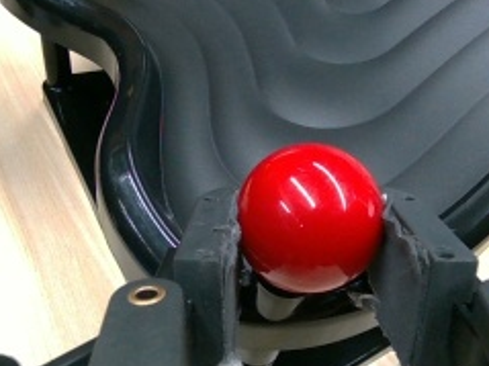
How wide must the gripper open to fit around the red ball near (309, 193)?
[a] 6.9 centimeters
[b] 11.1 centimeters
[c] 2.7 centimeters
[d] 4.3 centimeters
c
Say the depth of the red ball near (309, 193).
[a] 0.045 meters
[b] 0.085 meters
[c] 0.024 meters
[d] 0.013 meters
b
